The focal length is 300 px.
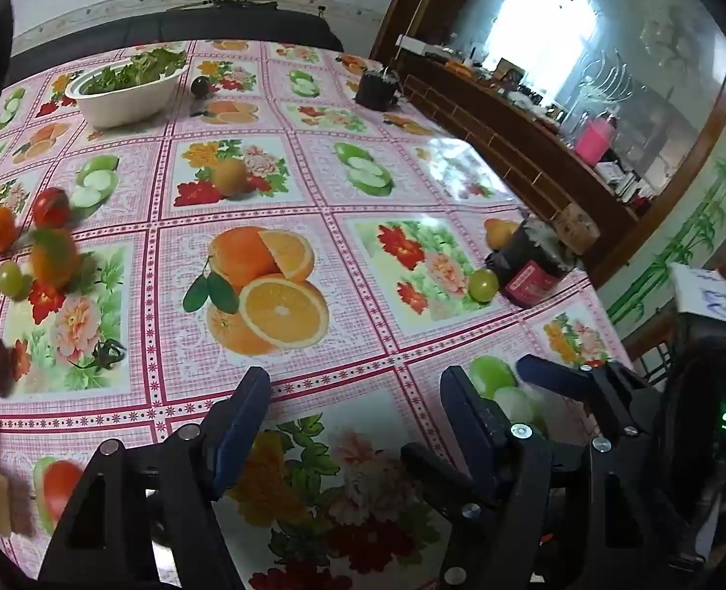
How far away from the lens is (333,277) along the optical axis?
7.11 inches

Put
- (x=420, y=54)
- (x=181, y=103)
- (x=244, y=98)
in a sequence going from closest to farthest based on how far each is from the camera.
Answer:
(x=181, y=103) → (x=244, y=98) → (x=420, y=54)

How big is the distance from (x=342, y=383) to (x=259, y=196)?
0.145 metres

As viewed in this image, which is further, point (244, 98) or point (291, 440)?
point (244, 98)

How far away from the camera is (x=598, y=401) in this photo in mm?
121

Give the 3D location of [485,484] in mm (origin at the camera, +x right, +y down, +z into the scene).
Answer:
(34, 52, 66)

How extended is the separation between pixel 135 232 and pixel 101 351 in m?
0.083

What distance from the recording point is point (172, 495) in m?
0.047

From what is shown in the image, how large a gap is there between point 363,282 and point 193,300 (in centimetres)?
10.1

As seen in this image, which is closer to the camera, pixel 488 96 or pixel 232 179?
pixel 232 179

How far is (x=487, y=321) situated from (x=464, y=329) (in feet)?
0.079

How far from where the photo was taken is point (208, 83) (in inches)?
10.74

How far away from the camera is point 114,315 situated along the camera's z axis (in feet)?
0.382

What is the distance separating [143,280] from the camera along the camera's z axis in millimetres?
134

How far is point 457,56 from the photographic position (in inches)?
36.89

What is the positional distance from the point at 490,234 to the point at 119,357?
11.79 inches

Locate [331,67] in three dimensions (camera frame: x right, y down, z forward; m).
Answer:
(-0.053, -0.403, 0.422)

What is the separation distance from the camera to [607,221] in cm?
59.6

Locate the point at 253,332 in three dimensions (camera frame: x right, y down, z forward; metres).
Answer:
(-0.054, 0.019, 0.142)

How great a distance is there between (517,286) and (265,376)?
7.67 inches

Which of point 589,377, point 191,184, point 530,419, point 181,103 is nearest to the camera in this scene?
point 589,377

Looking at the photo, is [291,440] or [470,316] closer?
[291,440]

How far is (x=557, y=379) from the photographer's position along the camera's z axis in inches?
6.12
